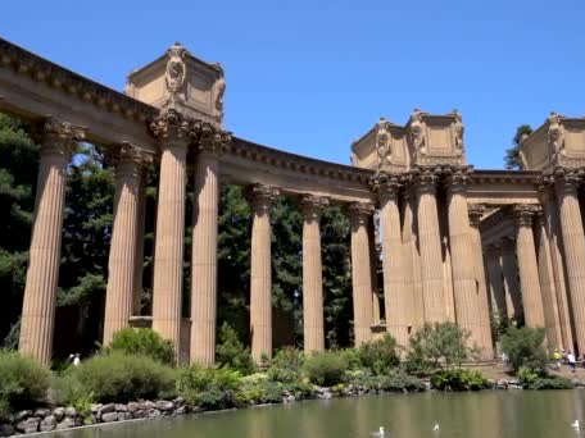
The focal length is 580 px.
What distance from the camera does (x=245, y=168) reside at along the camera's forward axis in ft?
108

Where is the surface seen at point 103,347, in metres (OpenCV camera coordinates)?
(-7.45, 5.08, 22.79)

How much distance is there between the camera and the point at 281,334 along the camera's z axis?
49.6 metres

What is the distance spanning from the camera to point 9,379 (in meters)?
14.3

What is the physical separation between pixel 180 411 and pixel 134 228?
1053 cm

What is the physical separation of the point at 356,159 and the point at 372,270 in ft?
27.5

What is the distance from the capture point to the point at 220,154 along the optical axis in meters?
29.5

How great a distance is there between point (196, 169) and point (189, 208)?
1544 centimetres

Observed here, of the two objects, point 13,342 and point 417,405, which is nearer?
point 417,405

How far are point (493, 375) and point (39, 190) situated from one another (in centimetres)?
2365

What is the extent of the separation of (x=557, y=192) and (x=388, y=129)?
11684 millimetres

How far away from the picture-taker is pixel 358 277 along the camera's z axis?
36.2 m

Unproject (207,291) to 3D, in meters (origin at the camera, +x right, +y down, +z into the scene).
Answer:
(-4.01, 3.41, 27.16)

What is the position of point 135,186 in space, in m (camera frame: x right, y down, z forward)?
(-7.36, -1.53, 27.08)

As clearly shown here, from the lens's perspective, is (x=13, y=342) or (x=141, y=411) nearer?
(x=141, y=411)

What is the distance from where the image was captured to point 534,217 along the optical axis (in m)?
40.3

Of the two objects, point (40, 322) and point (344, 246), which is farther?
point (344, 246)

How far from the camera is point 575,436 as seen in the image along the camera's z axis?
1122 cm

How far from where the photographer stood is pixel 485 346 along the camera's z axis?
33183 mm

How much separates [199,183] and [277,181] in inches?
270

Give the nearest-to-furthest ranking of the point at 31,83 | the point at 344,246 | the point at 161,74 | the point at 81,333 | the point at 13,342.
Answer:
1. the point at 31,83
2. the point at 161,74
3. the point at 13,342
4. the point at 81,333
5. the point at 344,246

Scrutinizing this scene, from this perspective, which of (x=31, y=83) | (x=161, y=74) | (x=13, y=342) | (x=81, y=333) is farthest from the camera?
(x=81, y=333)

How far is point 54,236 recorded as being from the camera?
2302cm
